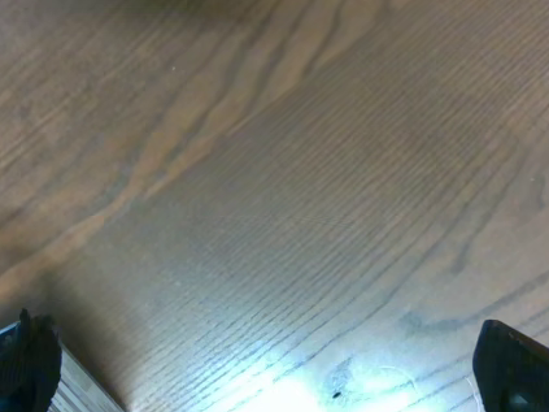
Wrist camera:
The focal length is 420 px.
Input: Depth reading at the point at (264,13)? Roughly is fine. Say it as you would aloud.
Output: Twenty-nine centimetres
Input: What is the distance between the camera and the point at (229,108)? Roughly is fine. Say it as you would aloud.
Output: Twenty-nine centimetres
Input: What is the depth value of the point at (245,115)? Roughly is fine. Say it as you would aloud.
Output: Twenty-nine centimetres
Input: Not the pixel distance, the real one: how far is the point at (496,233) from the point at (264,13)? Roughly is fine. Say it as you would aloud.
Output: Twenty-three centimetres
